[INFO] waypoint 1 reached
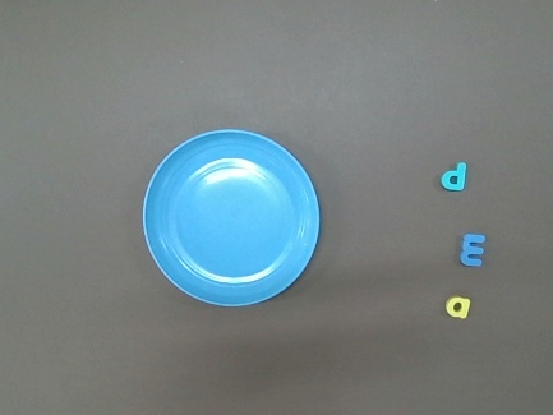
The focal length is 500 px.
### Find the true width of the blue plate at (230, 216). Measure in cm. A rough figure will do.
Approx. 20 cm

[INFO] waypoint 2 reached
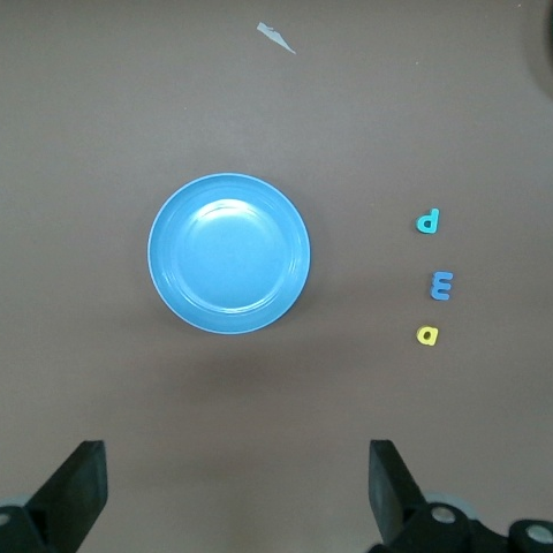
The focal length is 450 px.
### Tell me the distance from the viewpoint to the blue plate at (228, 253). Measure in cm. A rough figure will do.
Approx. 56 cm

